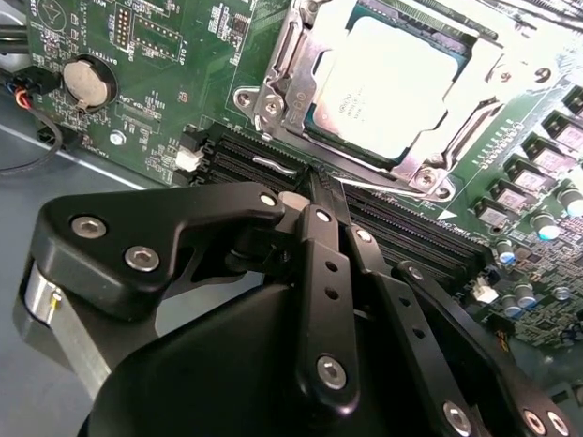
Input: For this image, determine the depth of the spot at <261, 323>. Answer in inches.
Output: The depth is 3.1 inches.
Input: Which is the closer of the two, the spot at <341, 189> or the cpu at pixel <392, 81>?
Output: Closer: the cpu at pixel <392, 81>
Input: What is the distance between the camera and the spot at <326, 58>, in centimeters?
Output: Its depth is about 13.2 centimeters.
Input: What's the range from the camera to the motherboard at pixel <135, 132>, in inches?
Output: 7.0 inches.
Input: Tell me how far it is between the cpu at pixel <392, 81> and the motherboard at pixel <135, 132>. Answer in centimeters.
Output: Best guess: 12.0 centimeters.
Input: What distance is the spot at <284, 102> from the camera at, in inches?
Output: Somewhere near 5.8 inches.
